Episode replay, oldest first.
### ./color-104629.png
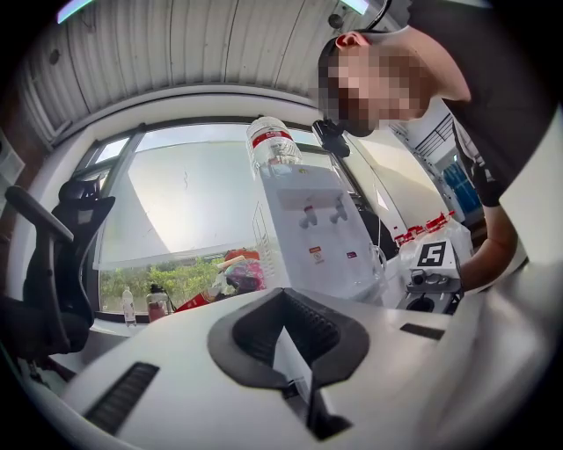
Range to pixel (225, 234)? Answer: 84.6 cm
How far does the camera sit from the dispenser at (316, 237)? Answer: 33.6 cm
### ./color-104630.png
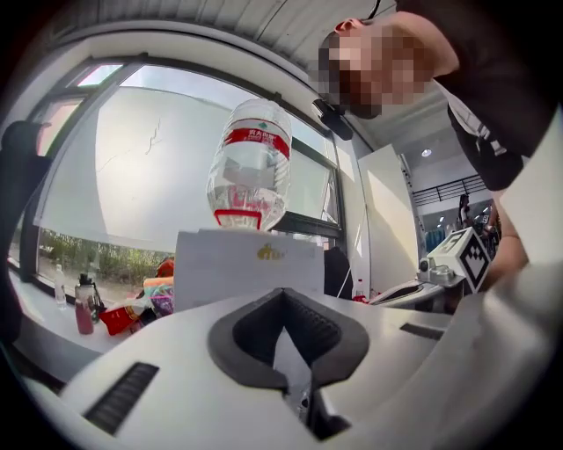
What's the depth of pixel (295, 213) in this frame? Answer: 99.2 cm
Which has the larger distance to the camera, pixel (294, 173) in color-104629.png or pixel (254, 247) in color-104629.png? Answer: Pixel (254, 247) in color-104629.png
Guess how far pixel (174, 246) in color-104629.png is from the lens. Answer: 70.8 cm
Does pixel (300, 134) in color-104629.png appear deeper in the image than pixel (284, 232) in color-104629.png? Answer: Yes
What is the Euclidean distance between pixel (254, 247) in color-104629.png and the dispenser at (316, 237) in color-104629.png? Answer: 52.8 cm
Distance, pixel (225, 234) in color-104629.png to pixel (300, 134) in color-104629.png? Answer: 180.5 cm
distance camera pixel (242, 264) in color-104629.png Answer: 56.4 cm
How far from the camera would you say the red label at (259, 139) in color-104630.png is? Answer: 29.3 cm
